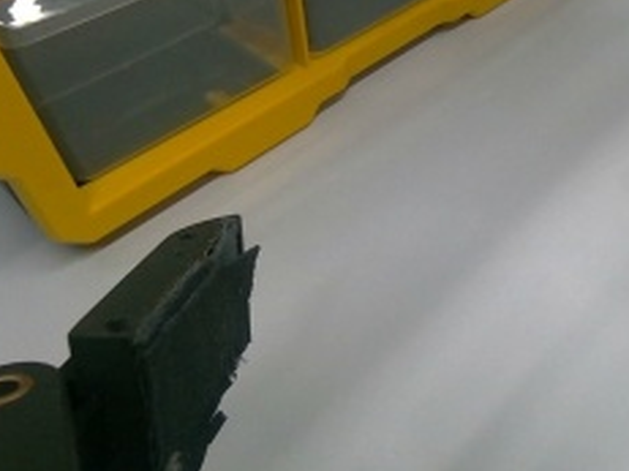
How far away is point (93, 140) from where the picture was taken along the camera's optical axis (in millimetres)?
244

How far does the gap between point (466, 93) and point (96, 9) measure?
184 millimetres

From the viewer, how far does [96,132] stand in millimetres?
243

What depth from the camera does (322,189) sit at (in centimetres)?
27.3

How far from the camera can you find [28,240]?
272 mm

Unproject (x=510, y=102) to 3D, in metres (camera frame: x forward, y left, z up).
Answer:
(0.300, -0.104, 0.071)

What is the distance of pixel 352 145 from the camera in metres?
0.29

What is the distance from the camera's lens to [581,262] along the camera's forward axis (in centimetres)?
23.0

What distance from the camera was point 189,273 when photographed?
81 millimetres

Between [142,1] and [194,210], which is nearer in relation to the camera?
[142,1]

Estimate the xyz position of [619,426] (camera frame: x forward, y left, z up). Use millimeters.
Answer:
(187, -102, -64)

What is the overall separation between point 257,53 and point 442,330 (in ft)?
0.50

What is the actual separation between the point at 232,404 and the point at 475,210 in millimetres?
127

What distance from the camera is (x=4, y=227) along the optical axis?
279mm

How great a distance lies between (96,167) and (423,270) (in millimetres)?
137

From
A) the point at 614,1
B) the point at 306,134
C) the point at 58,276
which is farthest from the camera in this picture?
the point at 614,1

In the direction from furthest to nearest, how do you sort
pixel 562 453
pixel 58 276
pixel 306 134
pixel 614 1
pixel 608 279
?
pixel 614 1, pixel 306 134, pixel 58 276, pixel 608 279, pixel 562 453

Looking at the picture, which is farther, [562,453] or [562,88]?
[562,88]

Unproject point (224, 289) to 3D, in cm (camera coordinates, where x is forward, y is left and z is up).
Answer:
(8.9, 1.3, -0.8)

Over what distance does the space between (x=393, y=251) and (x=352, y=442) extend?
8.1 cm

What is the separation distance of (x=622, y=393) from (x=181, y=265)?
17.4 cm

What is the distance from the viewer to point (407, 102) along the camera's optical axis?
30.8 cm

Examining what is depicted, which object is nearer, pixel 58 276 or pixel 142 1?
pixel 142 1
